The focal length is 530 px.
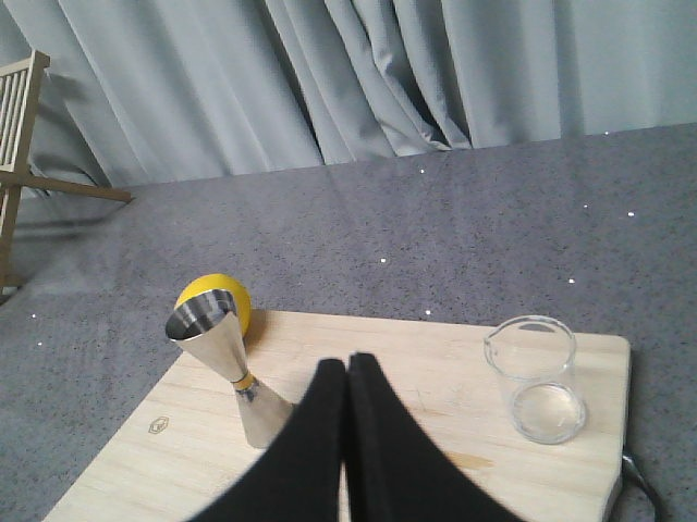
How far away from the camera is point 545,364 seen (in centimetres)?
35.5

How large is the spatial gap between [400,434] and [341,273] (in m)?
0.481

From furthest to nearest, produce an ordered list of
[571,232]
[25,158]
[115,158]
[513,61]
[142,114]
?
1. [115,158]
2. [142,114]
3. [25,158]
4. [513,61]
5. [571,232]

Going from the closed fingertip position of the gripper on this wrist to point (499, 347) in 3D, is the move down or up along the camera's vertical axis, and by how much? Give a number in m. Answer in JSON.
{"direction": "down", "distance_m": 0.027}

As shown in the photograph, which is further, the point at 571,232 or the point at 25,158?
the point at 25,158

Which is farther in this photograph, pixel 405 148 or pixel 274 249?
pixel 405 148

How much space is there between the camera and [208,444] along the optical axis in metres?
0.405

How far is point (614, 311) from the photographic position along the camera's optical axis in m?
0.402

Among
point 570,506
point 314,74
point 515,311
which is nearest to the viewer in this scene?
point 570,506

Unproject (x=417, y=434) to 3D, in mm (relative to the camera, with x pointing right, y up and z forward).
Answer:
(10, -29, 83)

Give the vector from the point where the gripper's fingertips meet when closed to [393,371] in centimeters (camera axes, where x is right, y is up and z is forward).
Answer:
(3.0, -6.0, 28.5)

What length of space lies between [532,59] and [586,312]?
0.339 m

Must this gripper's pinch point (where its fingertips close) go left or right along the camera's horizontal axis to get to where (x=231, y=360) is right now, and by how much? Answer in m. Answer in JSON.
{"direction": "left", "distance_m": 0.080}

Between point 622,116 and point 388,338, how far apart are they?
399mm

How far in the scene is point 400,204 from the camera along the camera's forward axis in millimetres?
638

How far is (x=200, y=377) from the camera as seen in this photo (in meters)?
0.471

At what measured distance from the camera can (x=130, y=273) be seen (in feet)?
2.400

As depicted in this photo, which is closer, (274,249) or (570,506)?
(570,506)

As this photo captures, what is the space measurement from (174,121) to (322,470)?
2.900 ft

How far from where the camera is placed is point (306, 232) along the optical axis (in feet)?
2.165

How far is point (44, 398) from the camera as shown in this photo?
56.1 centimetres

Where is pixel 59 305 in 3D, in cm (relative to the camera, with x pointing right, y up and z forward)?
(-39.5, -7.5, 72.5)

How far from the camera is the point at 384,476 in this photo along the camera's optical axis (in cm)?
7.1

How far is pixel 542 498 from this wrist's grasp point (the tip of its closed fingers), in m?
0.227

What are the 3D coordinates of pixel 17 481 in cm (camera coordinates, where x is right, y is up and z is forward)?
(-29.4, -20.4, 47.2)

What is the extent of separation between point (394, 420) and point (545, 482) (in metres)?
0.255

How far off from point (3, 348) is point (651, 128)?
2.680ft
